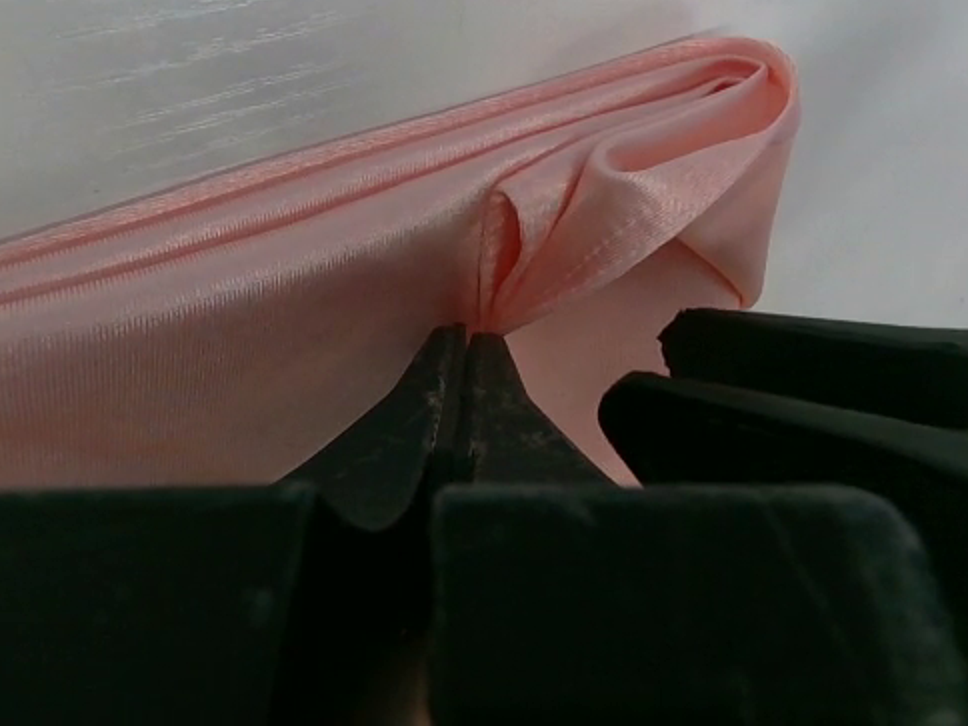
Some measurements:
lateral correction for the pink cloth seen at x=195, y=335: left by 3.9 cm
the pink cloth range from camera: 11.4 cm
